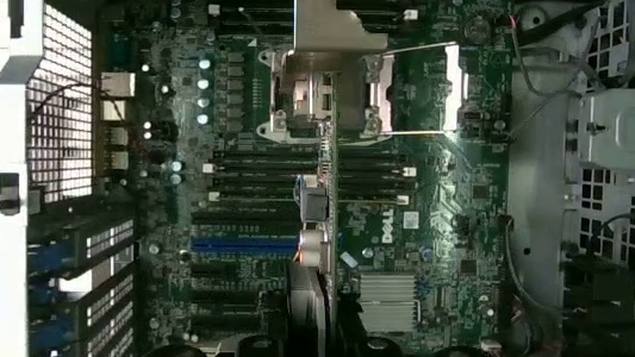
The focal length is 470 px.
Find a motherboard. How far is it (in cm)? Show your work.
Location: (197, 151)
Opposite edges: (106, 163), (506, 167)
Apparent size = sqrt((506 - 106)**2 + (167 - 163)**2) = 400 px
Actual size ~ 30.1 cm
Depth = focal length * actual size / apparent size = 470 * 30.1 / 400 = 35.4 cm
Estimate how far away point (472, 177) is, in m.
0.359
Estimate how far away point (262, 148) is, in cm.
35.7
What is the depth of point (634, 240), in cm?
31.3
